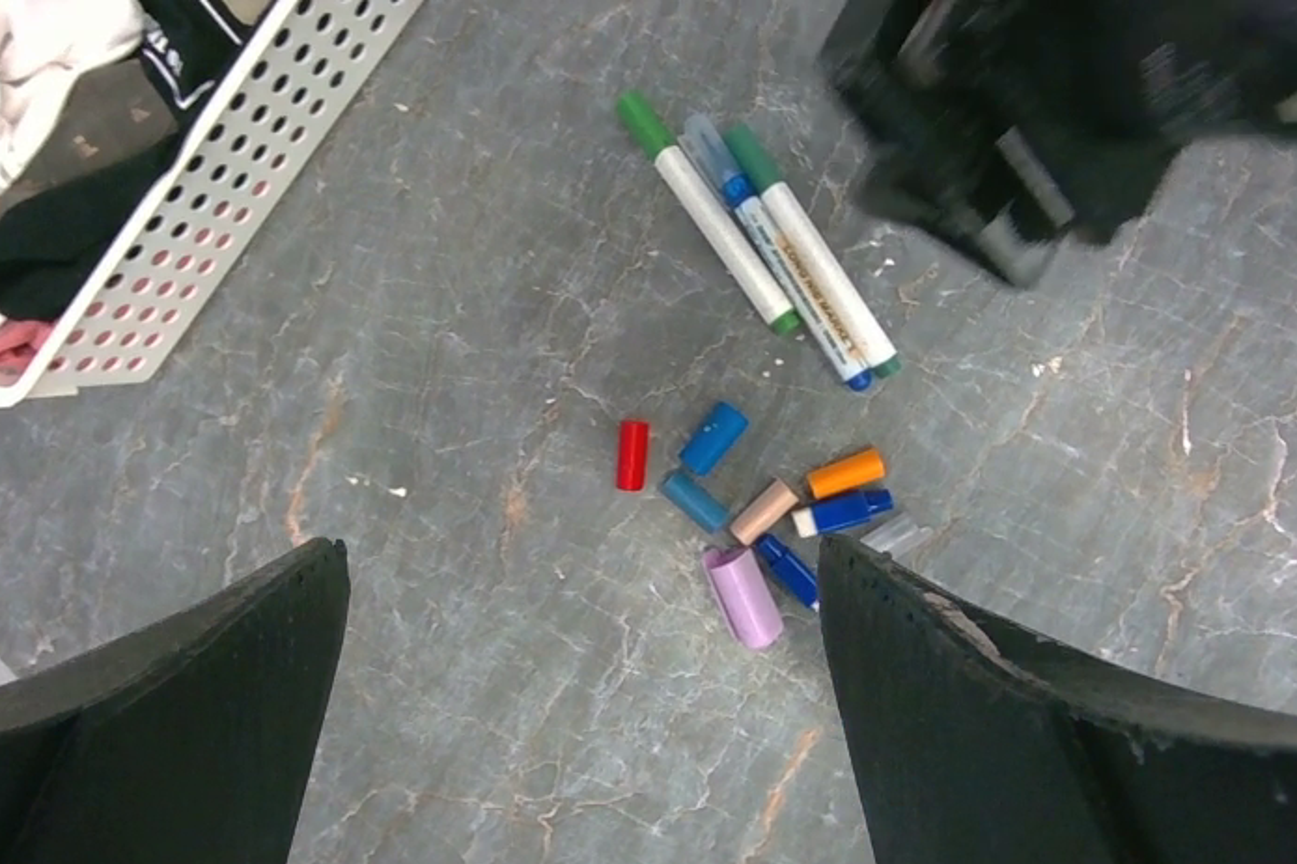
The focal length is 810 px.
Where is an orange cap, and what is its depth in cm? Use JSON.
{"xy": [853, 471], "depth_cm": 33.7}
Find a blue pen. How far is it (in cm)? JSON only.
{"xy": [706, 148], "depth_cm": 34.3}
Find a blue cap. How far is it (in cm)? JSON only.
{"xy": [723, 428], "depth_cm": 34.1}
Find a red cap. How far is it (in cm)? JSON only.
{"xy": [633, 430], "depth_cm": 35.2}
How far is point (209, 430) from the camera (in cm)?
40.0
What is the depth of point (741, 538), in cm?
34.6
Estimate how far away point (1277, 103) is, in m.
0.146
